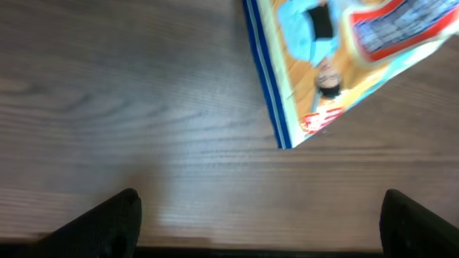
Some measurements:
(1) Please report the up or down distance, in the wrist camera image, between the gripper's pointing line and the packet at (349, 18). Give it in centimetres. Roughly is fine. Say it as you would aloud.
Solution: up four centimetres
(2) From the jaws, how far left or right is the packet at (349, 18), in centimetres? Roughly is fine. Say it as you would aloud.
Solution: right six centimetres
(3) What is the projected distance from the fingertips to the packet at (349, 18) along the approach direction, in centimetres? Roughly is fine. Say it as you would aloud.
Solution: thirteen centimetres
